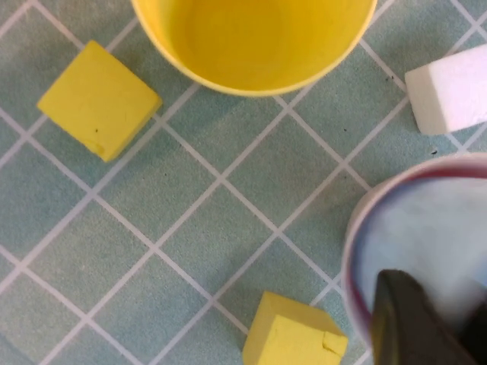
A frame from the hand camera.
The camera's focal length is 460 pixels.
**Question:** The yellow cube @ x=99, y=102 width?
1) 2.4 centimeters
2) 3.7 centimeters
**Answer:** 2)

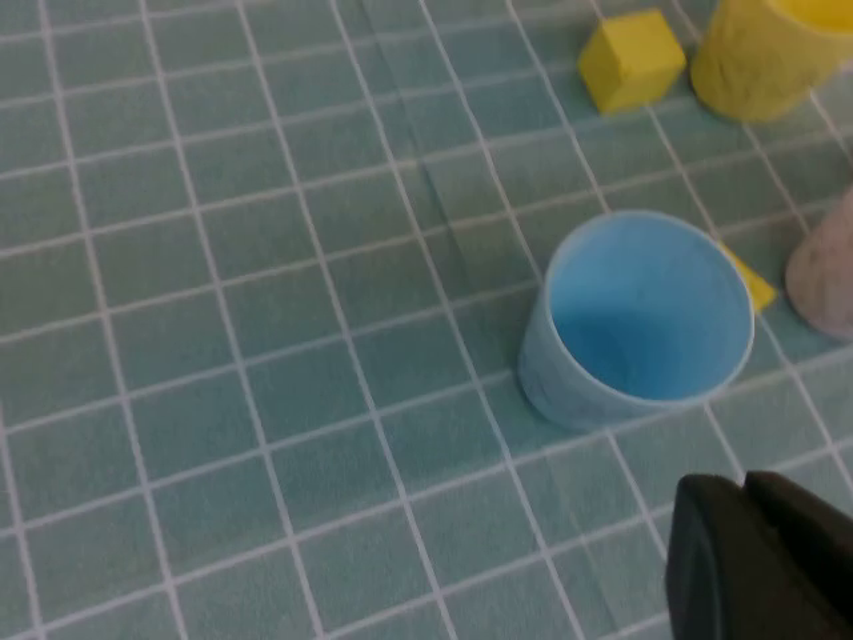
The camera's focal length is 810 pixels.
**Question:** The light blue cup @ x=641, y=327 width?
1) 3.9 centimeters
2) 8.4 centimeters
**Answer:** 2)

